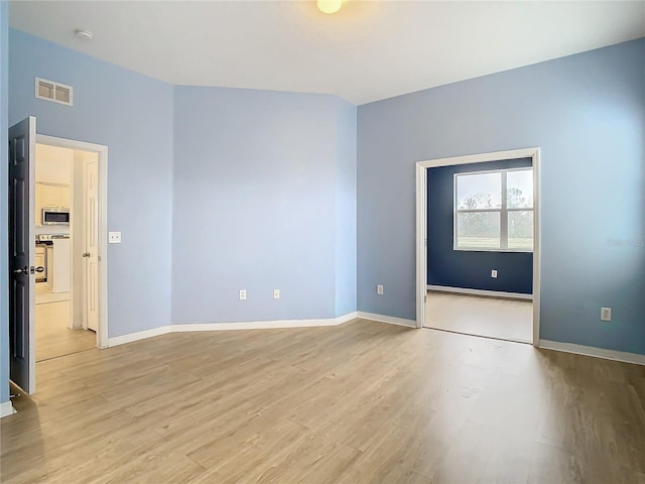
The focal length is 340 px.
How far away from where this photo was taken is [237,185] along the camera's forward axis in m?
4.25

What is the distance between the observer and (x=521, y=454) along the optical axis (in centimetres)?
183

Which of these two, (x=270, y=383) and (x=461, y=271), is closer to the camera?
(x=270, y=383)

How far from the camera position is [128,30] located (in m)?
2.96

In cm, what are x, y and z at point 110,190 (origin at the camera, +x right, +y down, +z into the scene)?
(-227, -55, 359)

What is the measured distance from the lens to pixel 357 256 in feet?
15.9

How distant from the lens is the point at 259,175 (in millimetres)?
4289

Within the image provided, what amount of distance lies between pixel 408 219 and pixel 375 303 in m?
1.25

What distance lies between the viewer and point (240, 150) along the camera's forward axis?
425 cm

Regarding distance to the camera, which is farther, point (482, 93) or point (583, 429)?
point (482, 93)

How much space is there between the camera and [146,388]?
103 inches

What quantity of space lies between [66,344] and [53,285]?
12.4 ft

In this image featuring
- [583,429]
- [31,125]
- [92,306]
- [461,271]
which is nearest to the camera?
[583,429]

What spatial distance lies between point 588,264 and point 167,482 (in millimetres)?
3897

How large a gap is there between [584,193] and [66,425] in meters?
4.68

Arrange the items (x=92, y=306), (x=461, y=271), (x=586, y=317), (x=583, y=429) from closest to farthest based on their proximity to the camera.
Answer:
(x=583, y=429), (x=586, y=317), (x=92, y=306), (x=461, y=271)

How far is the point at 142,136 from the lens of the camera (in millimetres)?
3840

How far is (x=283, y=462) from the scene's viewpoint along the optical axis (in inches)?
69.7

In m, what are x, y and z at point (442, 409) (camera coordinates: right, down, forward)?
(0.82, 1.15, 2.30)

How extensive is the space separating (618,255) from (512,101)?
1.89 metres

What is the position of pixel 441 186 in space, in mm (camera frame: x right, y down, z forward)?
(2500, -1171, 7031)

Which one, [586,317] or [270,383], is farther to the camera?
[586,317]

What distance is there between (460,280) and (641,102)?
14.1 ft
